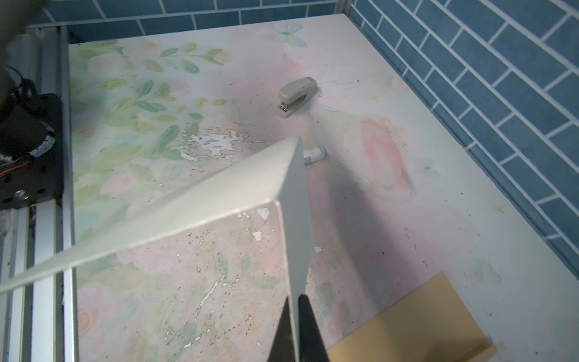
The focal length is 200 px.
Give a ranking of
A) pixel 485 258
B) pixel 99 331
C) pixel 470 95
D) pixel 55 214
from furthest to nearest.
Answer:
pixel 470 95 → pixel 485 258 → pixel 55 214 → pixel 99 331

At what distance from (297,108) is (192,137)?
21.6cm

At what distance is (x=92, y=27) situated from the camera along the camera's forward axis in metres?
0.466

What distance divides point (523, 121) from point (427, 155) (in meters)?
0.166

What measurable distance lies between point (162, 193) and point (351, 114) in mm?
391

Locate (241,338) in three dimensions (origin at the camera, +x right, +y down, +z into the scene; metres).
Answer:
(-0.066, 0.173, 0.255)

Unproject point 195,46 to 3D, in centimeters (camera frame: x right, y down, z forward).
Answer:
(-23.2, -31.4, 47.8)

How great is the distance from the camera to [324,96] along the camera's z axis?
18.21 inches

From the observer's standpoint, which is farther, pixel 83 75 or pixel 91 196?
pixel 83 75

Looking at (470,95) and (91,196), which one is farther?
(470,95)

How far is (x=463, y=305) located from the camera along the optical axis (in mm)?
309

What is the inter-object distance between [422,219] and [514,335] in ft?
0.633

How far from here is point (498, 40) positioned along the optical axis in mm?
380

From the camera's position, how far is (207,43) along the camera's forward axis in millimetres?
488

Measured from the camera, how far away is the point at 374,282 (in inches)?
12.03

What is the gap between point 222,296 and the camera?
0.271 m

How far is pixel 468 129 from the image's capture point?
0.467 meters

